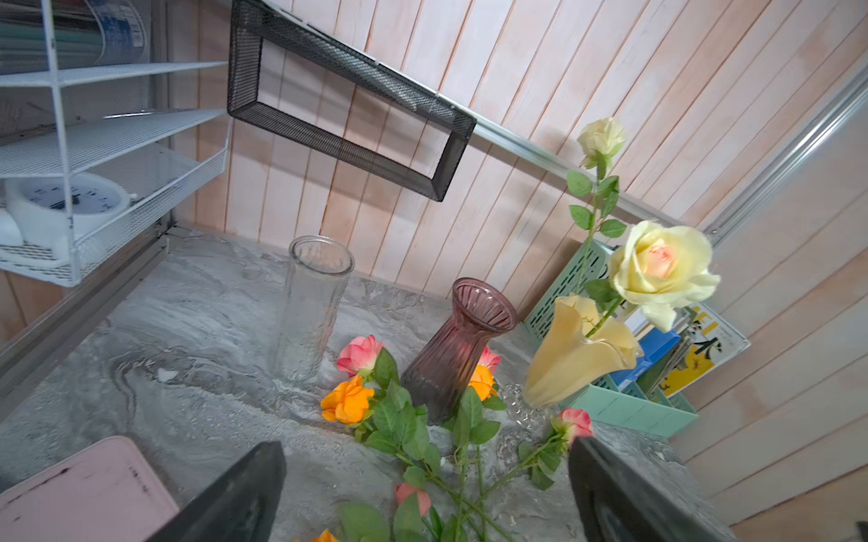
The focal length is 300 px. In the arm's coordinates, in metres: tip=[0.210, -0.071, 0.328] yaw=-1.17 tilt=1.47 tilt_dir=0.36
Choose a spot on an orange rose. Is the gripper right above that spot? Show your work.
Orange rose: at (345, 405)
Spot straight below the gripper: below the image
Offset right in the image ≈ 0.001 m
Offset up in the image ≈ 0.198 m
Image right, in the arm's axes = (cos(yaw), sin(yaw)) = (cos(-1.17), sin(-1.17)) = (0.390, -0.921)
Image up, in the arm's axes = (-sin(yaw), cos(yaw)) = (0.921, 0.390)
Move = offset right × image right + offset up × image up = 0.001 × (0.390, -0.921) + 0.198 × (0.921, 0.390) = (0.183, 0.076) m
New position = tip + move = (0.210, -0.071) + (0.183, 0.076) = (0.393, 0.005) m
Length of the move = √(0.183² + 0.076²) = 0.198 m
Lined up (within 0.02 m)? 0.198 ≥ 0.02, so no
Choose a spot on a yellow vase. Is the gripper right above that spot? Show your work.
Yellow vase: at (574, 358)
Spot straight below the gripper: below the image
Offset right in the image ≈ 0.305 m
Offset up in the image ≈ 0.269 m
Image right, in the arm's axes = (cos(yaw), sin(yaw)) = (cos(-1.17), sin(-1.17)) = (0.390, -0.921)
Image up, in the arm's axes = (-sin(yaw), cos(yaw)) = (0.921, 0.390)
Move = offset right × image right + offset up × image up = 0.305 × (0.390, -0.921) + 0.269 × (0.921, 0.390) = (0.367, -0.176) m
New position = tip + move = (0.210, -0.071) + (0.367, -0.176) = (0.577, -0.247) m
Length of the move = √(0.367² + (-0.176)²) = 0.407 m
Lined up (within 0.02 m)? 0.407 ≥ 0.02, so no
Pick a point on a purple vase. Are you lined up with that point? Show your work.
Purple vase: at (435, 379)
Spot straight below the gripper: below the image
Offset right in the image ≈ 0.113 m
Offset up in the image ≈ 0.238 m
Image right, in the arm's axes = (cos(yaw), sin(yaw)) = (cos(-1.17), sin(-1.17)) = (0.390, -0.921)
Image up, in the arm's axes = (-sin(yaw), cos(yaw)) = (0.921, 0.390)
Move = offset right × image right + offset up × image up = 0.113 × (0.390, -0.921) + 0.238 × (0.921, 0.390) = (0.263, -0.011) m
New position = tip + move = (0.210, -0.071) + (0.263, -0.011) = (0.473, -0.082) m
Length of the move = √(0.263² + (-0.011)²) = 0.263 m
Lined up (within 0.02 m)? 0.263 ≥ 0.02, so no
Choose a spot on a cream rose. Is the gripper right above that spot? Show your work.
Cream rose: at (658, 268)
Spot straight below the gripper: below the image
Offset right in the image ≈ 0.207 m
Offset up in the image ≈ 0.175 m
Image right, in the arm's axes = (cos(yaw), sin(yaw)) = (cos(-1.17), sin(-1.17)) = (0.390, -0.921)
Image up, in the arm's axes = (-sin(yaw), cos(yaw)) = (0.921, 0.390)
Move = offset right × image right + offset up × image up = 0.207 × (0.390, -0.921) + 0.175 × (0.921, 0.390) = (0.242, -0.122) m
New position = tip + move = (0.210, -0.071) + (0.242, -0.122) = (0.452, -0.193) m
Length of the move = √(0.242² + (-0.122)²) = 0.271 m
Lined up (within 0.02 m)? 0.271 ≥ 0.02, so no
